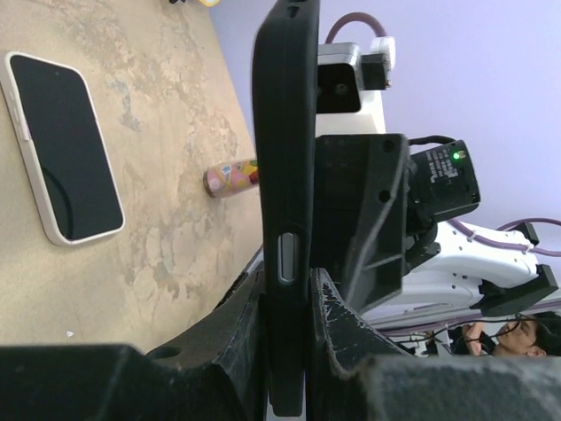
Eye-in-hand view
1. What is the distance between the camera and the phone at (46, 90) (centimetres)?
About 29.8 cm.
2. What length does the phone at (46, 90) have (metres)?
About 0.151 m.
